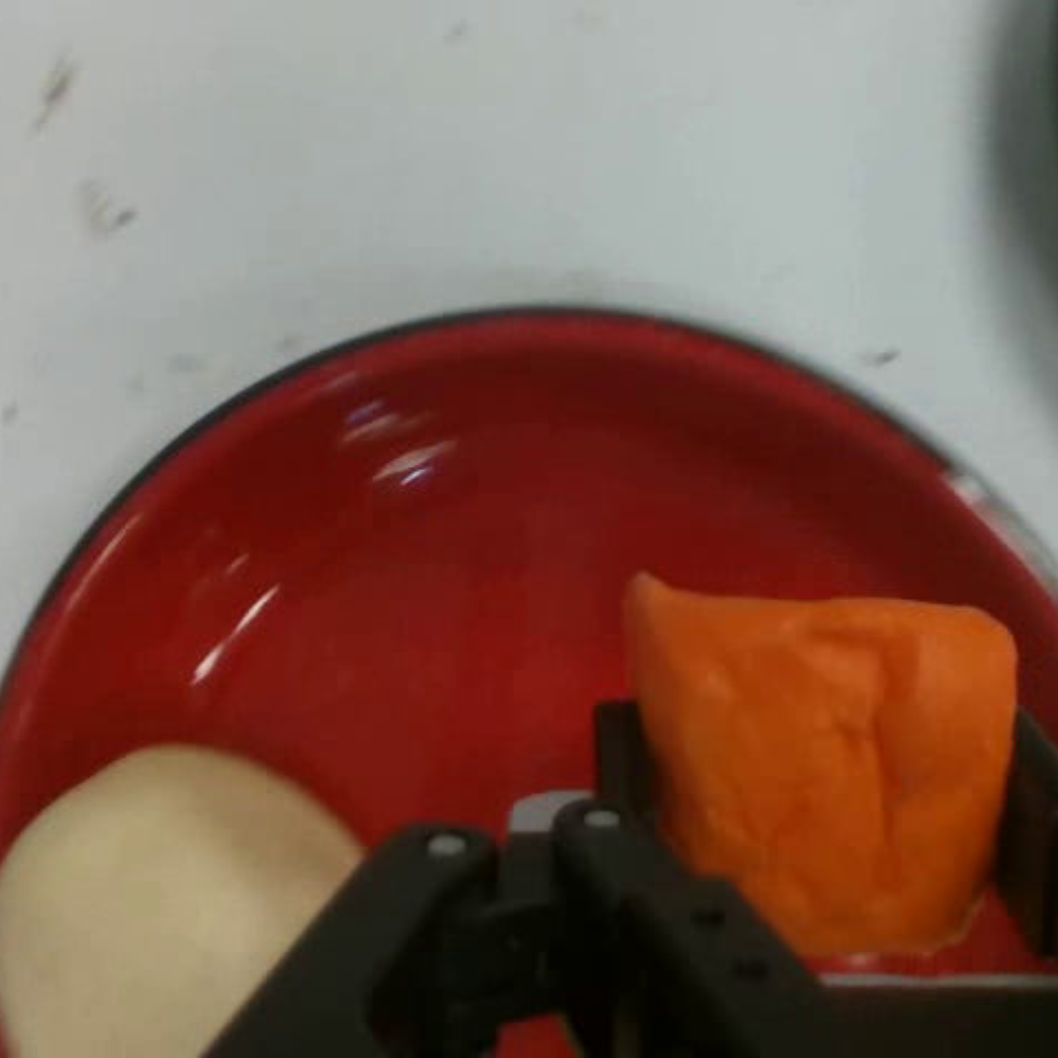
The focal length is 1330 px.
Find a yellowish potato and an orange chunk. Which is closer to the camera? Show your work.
Yellowish potato: pixel (146, 891), depth ≈ 24.3 cm
Orange chunk: pixel (829, 759), depth ≈ 15.5 cm
Compare the depths: 15.5 < 24.3
Answer: orange chunk
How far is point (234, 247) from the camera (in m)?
0.32
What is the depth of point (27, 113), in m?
0.33
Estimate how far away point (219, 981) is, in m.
0.23
